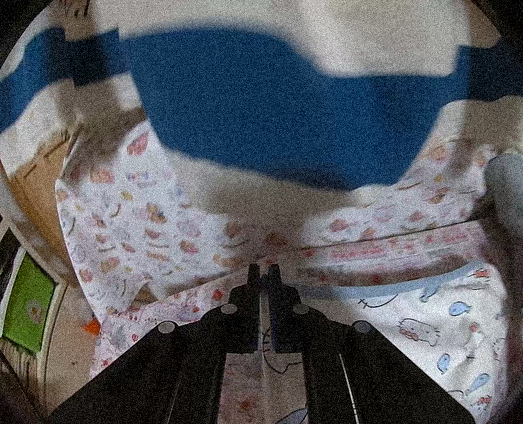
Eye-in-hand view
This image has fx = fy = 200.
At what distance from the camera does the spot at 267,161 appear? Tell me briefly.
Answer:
I'd estimate 88 mm.
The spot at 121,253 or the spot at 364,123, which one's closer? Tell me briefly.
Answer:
The spot at 364,123 is closer to the camera.
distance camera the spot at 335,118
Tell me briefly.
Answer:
Looks like 79 mm.
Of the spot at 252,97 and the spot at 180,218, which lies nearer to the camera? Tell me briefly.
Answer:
Looks like the spot at 252,97.
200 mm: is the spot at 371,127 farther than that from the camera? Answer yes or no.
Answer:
No
